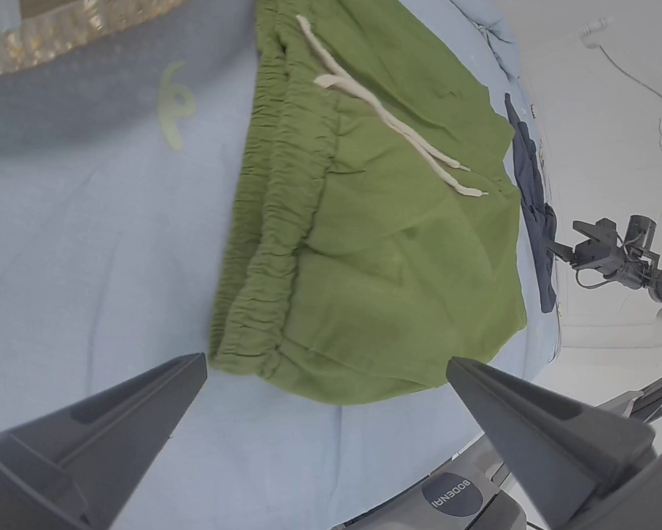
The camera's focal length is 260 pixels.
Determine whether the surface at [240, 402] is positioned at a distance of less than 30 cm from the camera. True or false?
True
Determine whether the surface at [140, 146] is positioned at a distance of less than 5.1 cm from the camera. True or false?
False
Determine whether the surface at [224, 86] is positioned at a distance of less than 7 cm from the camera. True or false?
False
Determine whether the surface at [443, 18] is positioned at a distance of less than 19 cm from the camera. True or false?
False
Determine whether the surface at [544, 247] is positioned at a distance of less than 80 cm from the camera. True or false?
True
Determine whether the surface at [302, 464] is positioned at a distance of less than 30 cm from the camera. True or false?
True
